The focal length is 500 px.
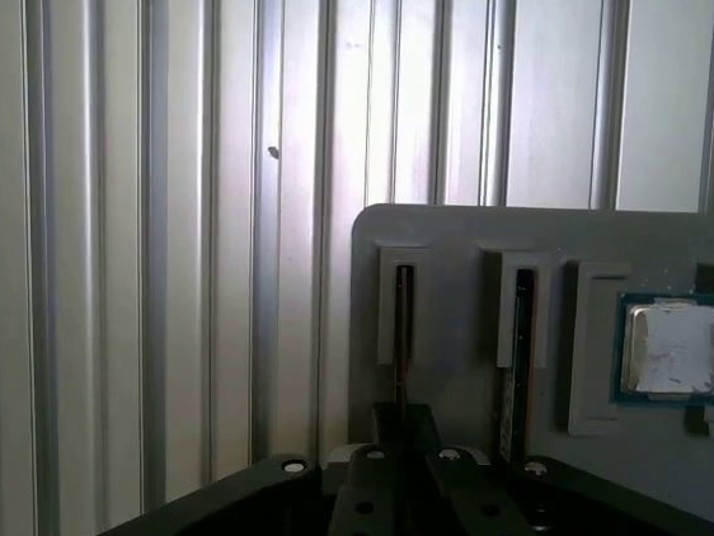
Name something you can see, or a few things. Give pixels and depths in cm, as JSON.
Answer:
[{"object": "ram", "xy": [404, 321], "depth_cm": 15.9}, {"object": "small square silver processor chip", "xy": [671, 348], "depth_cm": 15.8}, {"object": "grey holder", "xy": [465, 233], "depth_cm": 16.7}, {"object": "ribbed metal table", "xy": [111, 226], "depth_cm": 17.8}]

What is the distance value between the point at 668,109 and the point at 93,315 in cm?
21.6

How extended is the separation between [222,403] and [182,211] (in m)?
0.070

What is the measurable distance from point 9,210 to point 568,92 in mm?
201

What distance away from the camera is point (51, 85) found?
6.94 inches

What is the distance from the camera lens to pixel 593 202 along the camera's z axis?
0.574 ft

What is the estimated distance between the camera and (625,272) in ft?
0.521

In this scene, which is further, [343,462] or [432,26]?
[432,26]

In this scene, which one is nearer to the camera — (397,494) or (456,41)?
(397,494)

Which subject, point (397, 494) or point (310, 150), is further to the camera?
point (310, 150)

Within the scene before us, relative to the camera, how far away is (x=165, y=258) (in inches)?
7.04

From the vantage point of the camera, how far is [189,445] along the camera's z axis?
182 millimetres

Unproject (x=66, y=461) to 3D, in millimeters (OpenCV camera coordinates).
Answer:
(-107, 72, 183)

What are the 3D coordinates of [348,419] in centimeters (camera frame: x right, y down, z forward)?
(-0.3, 5.4, 17.7)

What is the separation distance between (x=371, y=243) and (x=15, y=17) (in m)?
0.145

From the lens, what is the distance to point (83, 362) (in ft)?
0.594

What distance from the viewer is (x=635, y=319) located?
0.516 ft

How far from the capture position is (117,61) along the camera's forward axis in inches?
6.90
